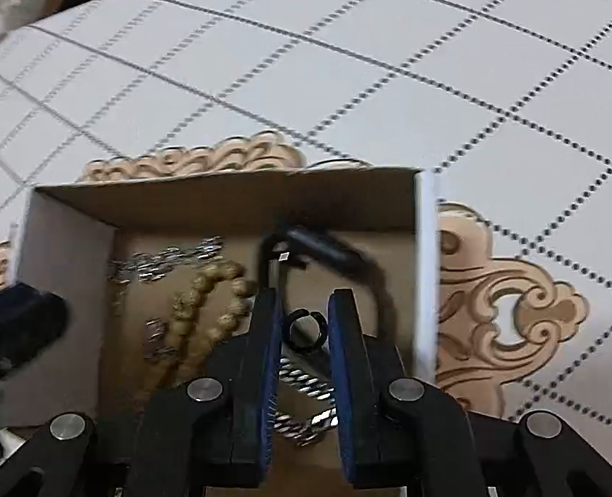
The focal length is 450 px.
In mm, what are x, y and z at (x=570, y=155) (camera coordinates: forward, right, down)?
(191, 132, -42)

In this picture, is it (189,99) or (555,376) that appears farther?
(189,99)

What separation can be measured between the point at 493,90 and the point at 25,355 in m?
0.239

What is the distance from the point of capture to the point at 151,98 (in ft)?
0.865

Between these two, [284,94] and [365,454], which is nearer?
[365,454]

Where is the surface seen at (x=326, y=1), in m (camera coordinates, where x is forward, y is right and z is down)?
(0.245, 0.013, -0.151)

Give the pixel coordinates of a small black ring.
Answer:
[305,328]

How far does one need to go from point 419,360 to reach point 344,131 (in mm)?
137

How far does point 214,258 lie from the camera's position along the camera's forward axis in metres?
0.225

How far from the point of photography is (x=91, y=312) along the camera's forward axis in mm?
227

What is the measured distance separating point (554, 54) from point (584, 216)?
0.093 metres

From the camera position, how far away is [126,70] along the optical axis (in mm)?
276

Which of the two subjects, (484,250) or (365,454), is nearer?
(365,454)

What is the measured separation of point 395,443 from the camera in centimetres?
7.1

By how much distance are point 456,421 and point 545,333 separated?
0.453 feet

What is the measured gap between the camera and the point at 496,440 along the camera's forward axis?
69 millimetres

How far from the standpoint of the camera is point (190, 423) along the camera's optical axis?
0.230 ft

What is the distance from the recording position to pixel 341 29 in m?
0.238

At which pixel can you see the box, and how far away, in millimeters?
[67, 226], 208 millimeters
